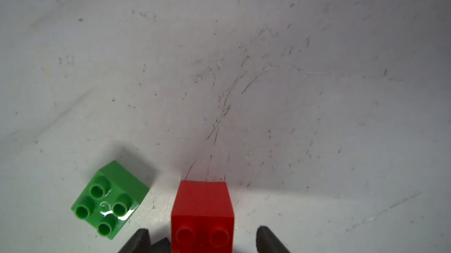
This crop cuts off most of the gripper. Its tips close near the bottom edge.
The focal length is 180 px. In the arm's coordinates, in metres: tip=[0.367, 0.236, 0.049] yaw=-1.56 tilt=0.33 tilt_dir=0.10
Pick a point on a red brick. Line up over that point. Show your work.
Red brick: at (202, 228)
Going straight down, the gripper lands at: (202, 237)
Gap right in the picture ~ 0.000 m
Gap up in the picture ~ 0.010 m
Picture right, in the arm's axes = (cos(yaw), sin(yaw)) = (cos(-1.56), sin(-1.56)) = (0.011, -1.000)
Picture up, in the arm's axes = (-sin(yaw), cos(yaw)) = (1.000, 0.011)
Move = gap right * picture right + gap up * picture up = 0.000 * (0.011, -1.000) + 0.010 * (1.000, 0.011) = (0.010, 0.000) m
Target = tip + move = (0.367, 0.236) + (0.010, 0.000) = (0.377, 0.236) m
Distance to move = sqrt(0.010**2 + 0.000**2) = 0.010 m
Lined up before the move (within 0.02 m)? 0.010 < 0.02, so yes
